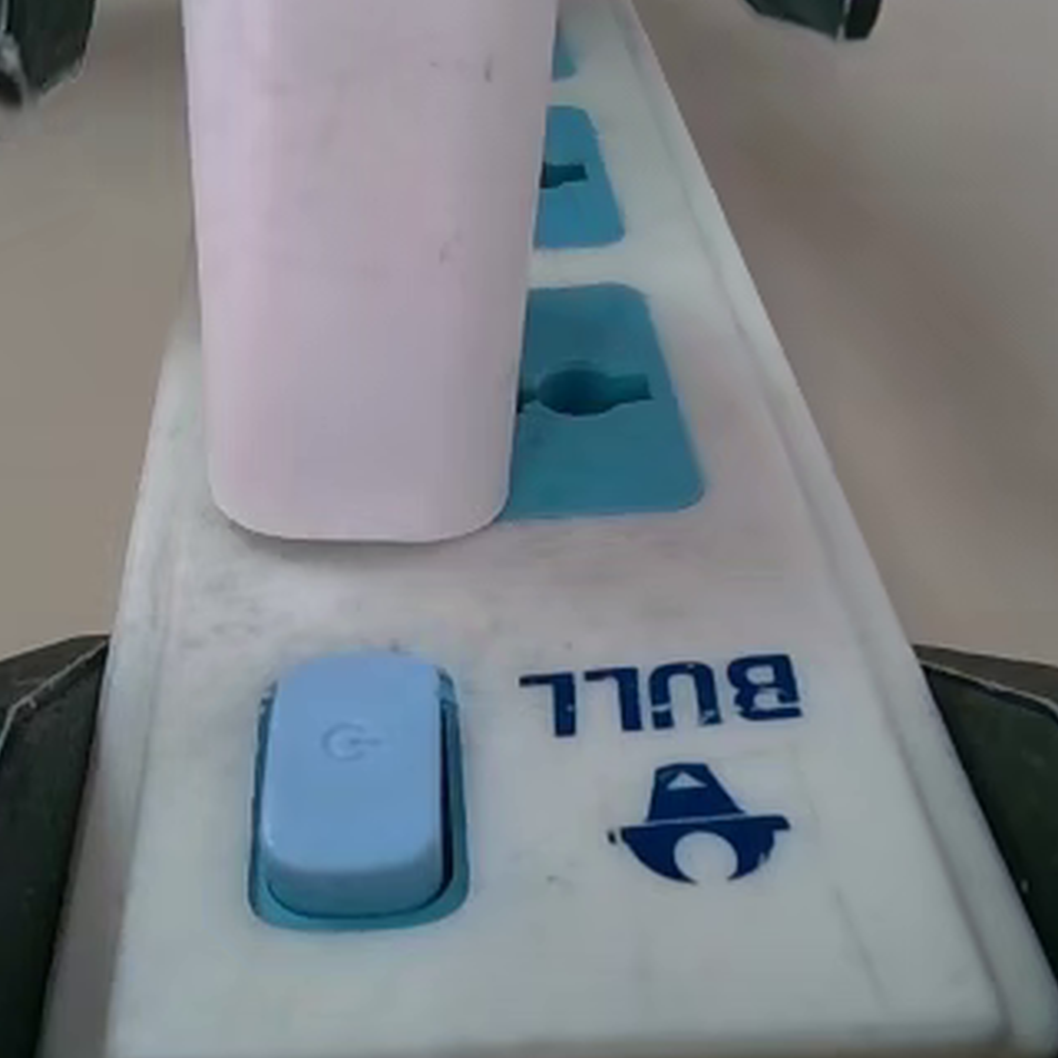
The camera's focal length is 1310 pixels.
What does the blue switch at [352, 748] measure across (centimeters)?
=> Probably around 1.1cm.
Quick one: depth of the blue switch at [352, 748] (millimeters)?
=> Roughly 79mm.
